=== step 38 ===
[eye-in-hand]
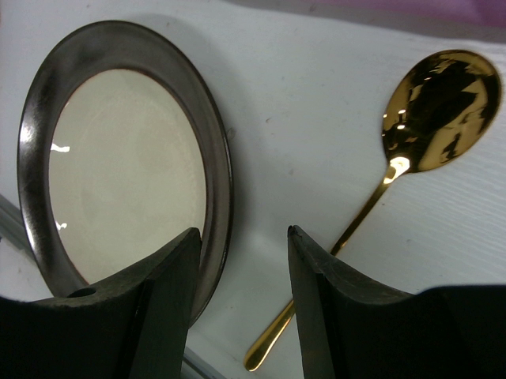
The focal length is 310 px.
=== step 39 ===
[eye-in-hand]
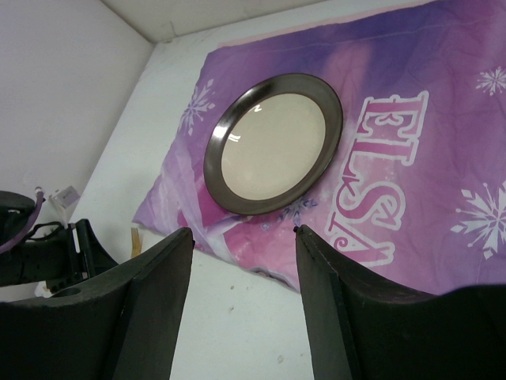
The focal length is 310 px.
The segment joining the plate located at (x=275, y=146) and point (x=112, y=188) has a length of 41.7 centimeters.
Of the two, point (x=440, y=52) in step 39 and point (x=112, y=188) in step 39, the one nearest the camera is point (x=440, y=52) in step 39.
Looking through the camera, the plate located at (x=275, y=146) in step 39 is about 44.7 centimeters away.
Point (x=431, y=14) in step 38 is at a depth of 13.2 centimeters.
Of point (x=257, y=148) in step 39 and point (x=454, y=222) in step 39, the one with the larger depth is point (x=257, y=148) in step 39.
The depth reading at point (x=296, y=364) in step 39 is 33.0 centimeters.
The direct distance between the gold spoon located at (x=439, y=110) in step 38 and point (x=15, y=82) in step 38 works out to 37.5 centimeters.
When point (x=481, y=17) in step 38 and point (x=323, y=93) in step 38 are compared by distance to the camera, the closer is point (x=481, y=17) in step 38.
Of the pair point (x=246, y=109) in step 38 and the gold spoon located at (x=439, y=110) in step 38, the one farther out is point (x=246, y=109) in step 38.
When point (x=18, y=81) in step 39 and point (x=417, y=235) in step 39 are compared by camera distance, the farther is point (x=18, y=81) in step 39.
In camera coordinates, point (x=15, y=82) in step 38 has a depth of 31.2 centimeters.
